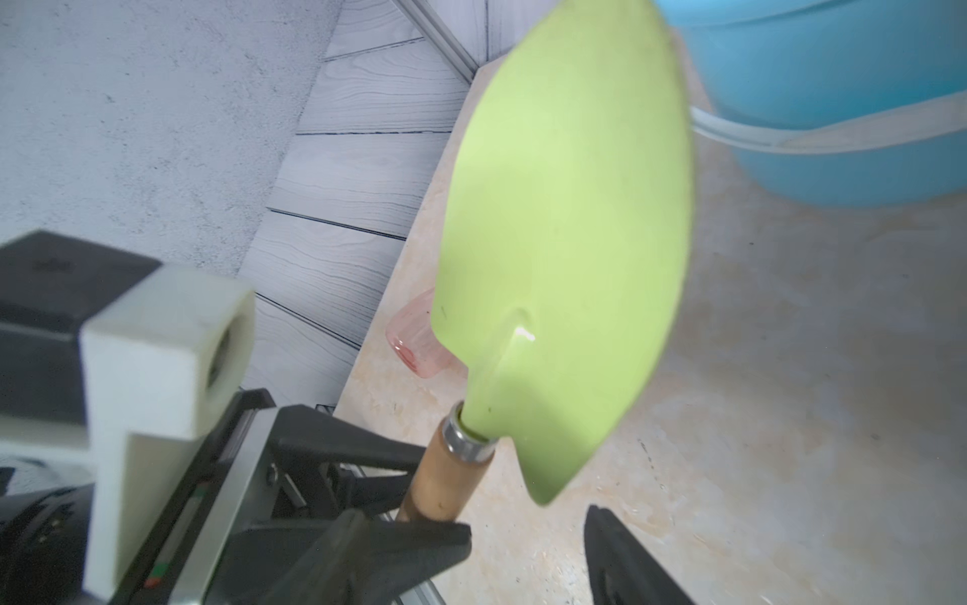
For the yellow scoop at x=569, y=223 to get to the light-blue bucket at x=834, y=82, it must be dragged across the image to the right.
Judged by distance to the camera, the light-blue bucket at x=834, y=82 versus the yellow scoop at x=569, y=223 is farther.
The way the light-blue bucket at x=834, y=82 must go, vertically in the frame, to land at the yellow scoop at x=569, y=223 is down.
